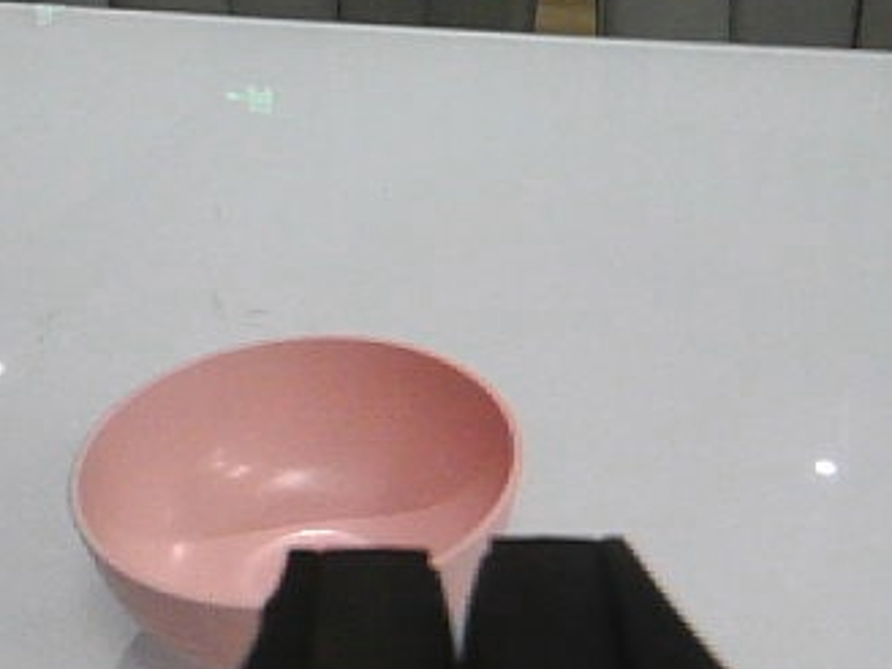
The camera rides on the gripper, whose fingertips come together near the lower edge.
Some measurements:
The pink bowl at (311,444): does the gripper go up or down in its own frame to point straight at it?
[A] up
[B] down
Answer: [B]
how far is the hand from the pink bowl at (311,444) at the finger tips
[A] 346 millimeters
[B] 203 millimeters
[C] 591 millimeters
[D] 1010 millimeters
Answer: [A]
